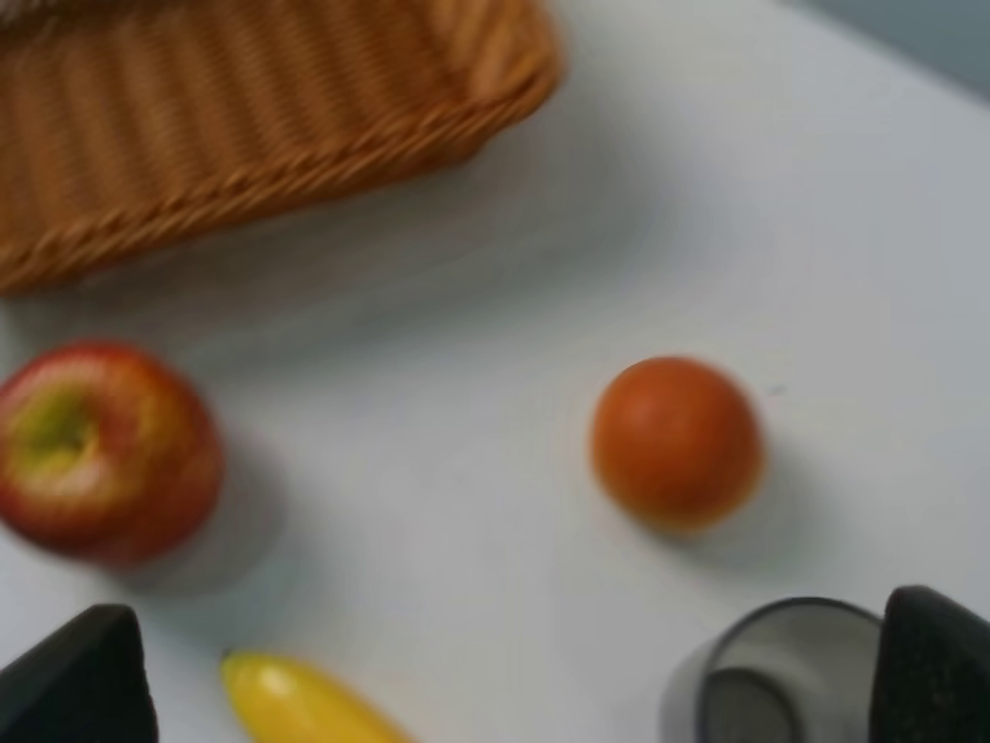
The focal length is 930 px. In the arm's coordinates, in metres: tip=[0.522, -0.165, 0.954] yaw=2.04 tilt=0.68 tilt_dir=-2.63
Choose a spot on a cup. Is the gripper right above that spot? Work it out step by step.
Cup: at (785, 677)
Where the gripper would land: (529, 644)
Error right in the picture ≈ 0.093 m
Error up in the picture ≈ -0.012 m
Picture right, in the arm's axes = (cos(yaw), sin(yaw)) = (cos(2.04), sin(2.04)) = (-0.452, 0.892)
Picture up, in the arm's axes = (-sin(yaw), cos(yaw)) = (-0.892, -0.452)
Move = error right · picture right + error up · picture up = 0.093 · (-0.452, 0.892) + (-0.012) · (-0.892, -0.452) = (-0.031, 0.088) m
Target = tip + move = (0.522, -0.165) + (-0.031, 0.088) = (0.491, -0.077) m
Distance to move = √((-0.031)² + 0.088²) = 0.093 m
Lined up (within 0.02 m)? 0.093 ≥ 0.02, so no
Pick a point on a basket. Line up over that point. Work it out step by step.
Basket: at (163, 123)
Where the gripper would land: (529, 644)
Error right in the picture ≈ -0.159 m
Error up in the picture ≈ 0.229 m
Picture right, in the arm's axes = (cos(yaw), sin(yaw)) = (cos(2.04), sin(2.04)) = (-0.452, 0.892)
Picture up, in the arm's axes = (-sin(yaw), cos(yaw)) = (-0.892, -0.452)
Move = error right · picture right + error up · picture up = -0.159 · (-0.452, 0.892) + 0.229 · (-0.892, -0.452) = (-0.132, -0.245) m
Target = tip + move = (0.522, -0.165) + (-0.132, -0.245) = (0.390, -0.410) m
Distance to move = √((-0.132)² + (-0.245)²) = 0.278 m
Already lined up (within 0.02 m)? 0.278 ≥ 0.02, so no
